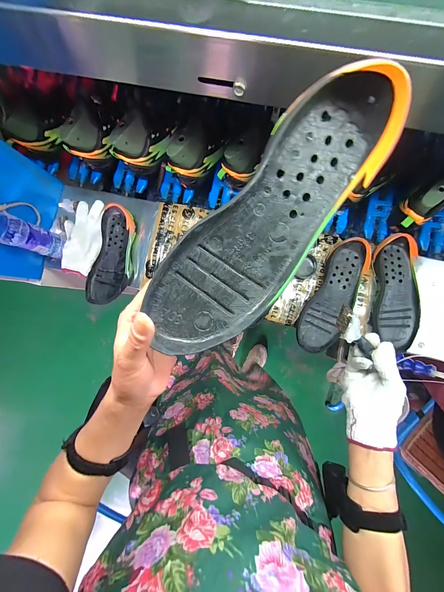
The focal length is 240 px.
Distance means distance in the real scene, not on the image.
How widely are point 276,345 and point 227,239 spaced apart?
1.158 metres

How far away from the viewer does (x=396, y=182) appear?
1.970 feet

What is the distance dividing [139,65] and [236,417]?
0.872 metres

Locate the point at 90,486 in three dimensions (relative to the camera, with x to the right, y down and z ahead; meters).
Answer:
(-0.162, 0.235, 0.296)

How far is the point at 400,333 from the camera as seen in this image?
55.5 centimetres

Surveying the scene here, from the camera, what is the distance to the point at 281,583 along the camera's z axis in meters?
0.179

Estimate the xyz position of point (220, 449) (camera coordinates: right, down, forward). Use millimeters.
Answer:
(-2, 232, 363)

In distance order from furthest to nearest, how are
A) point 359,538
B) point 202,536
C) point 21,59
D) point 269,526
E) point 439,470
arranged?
point 439,470 → point 21,59 → point 359,538 → point 269,526 → point 202,536

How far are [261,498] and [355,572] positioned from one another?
209mm

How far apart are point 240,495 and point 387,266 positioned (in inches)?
22.20

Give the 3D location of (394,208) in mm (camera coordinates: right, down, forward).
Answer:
(439, -223, 611)

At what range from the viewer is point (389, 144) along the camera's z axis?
0.181 m

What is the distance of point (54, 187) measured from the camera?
0.629m

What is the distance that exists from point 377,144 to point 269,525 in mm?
342

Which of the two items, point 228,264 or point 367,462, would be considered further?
point 367,462

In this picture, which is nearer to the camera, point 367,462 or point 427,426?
point 367,462

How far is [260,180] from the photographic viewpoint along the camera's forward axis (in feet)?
0.661

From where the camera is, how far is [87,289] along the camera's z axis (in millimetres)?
605

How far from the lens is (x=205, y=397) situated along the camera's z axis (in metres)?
0.463

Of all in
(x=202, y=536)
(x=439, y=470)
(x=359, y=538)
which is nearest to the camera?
(x=202, y=536)

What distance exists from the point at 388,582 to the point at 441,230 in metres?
0.704

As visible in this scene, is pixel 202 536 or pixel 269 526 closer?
pixel 202 536

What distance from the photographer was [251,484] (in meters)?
0.265
